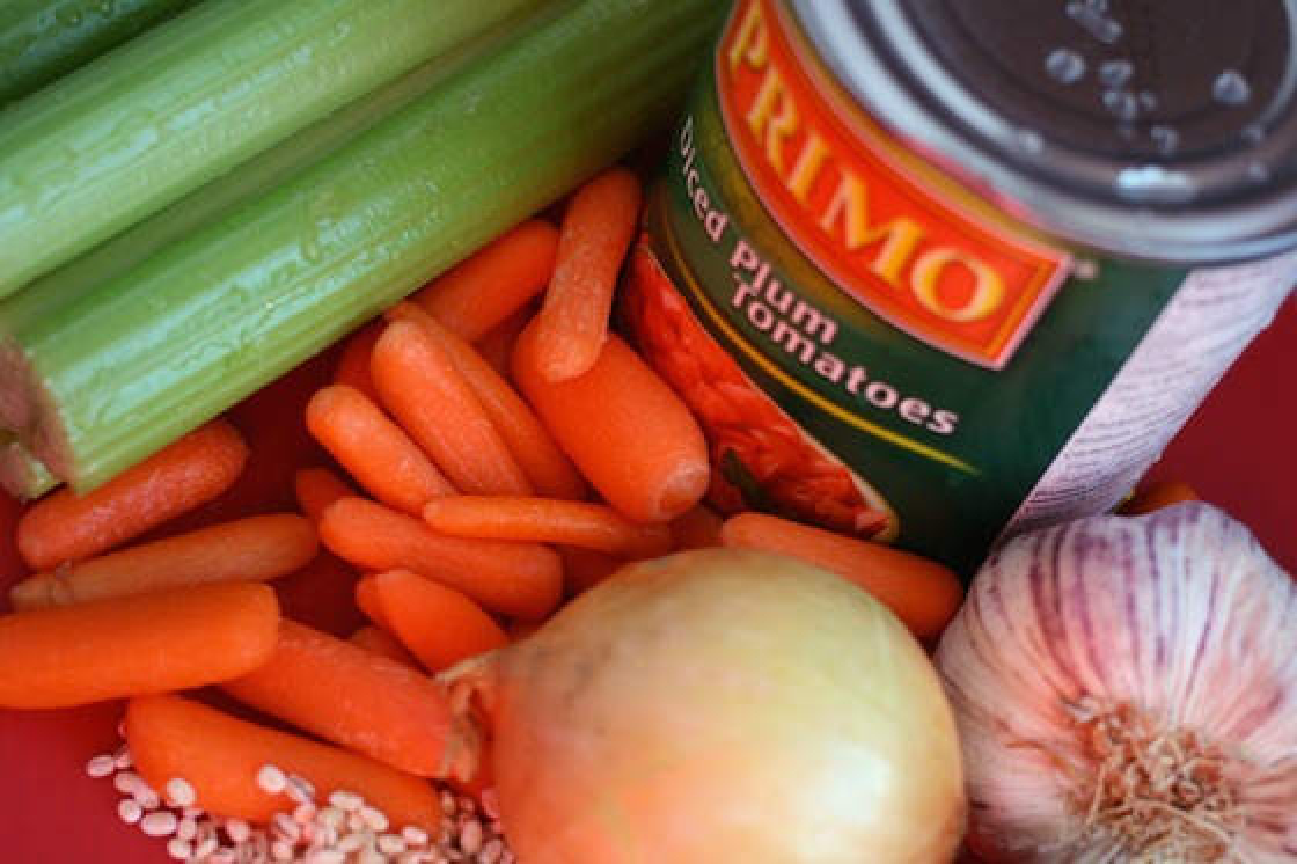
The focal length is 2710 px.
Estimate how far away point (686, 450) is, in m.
0.48
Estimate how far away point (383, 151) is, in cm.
47.6
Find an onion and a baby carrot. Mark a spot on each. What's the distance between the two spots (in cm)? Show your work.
Onion: pixel (719, 721), depth ≈ 41.6 cm
Baby carrot: pixel (255, 749), depth ≈ 45.1 cm
Gap across the image ≈ 7.7 cm
Depth gap = 45.1 - 41.6 = 3.5 cm
Total distance = √(gap across the image² + depth gap²) = √(7.7² + 3.5²) = 8.5 cm
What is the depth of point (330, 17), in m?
0.47
